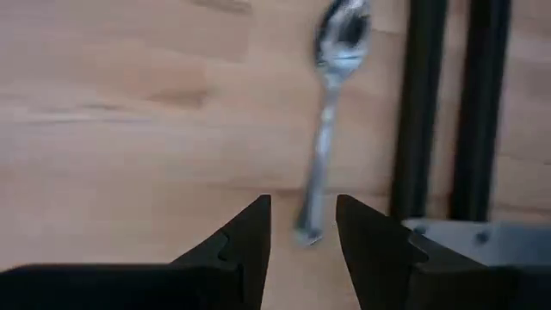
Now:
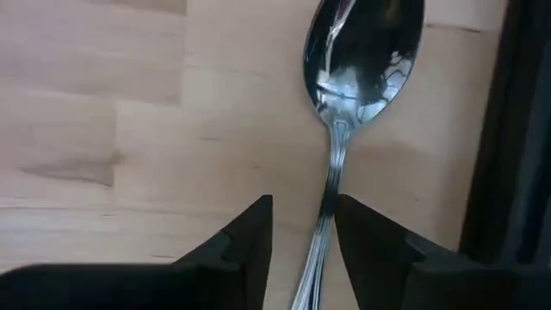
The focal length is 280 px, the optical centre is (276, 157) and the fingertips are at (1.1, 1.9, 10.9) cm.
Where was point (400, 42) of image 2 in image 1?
[363, 28]
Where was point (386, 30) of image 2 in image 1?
[356, 21]
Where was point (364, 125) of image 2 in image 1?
[347, 77]
